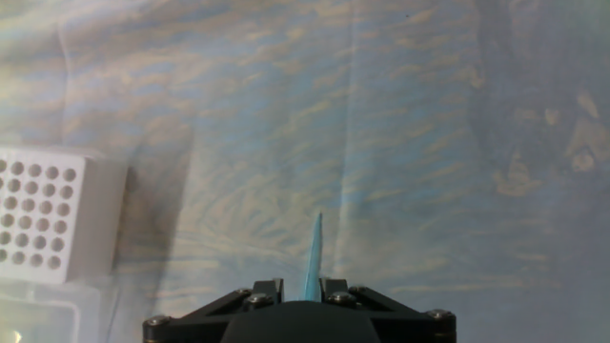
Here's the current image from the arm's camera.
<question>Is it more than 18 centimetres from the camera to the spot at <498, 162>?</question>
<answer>yep</answer>
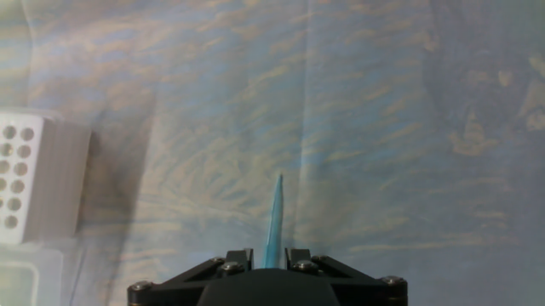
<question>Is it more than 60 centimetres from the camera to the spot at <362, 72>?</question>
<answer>nope</answer>
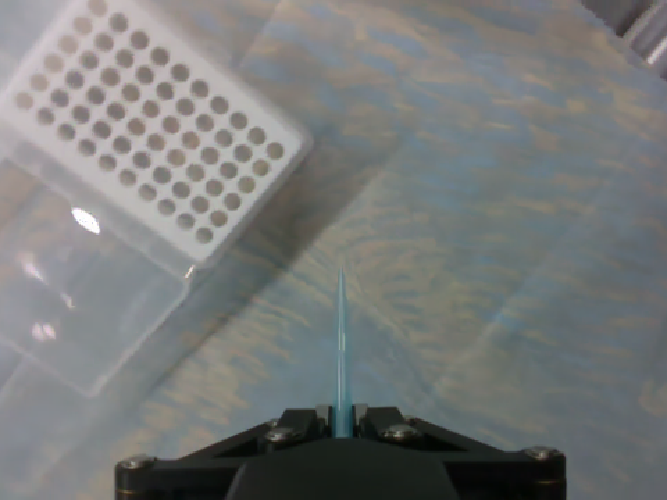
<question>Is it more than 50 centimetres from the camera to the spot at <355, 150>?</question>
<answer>nope</answer>
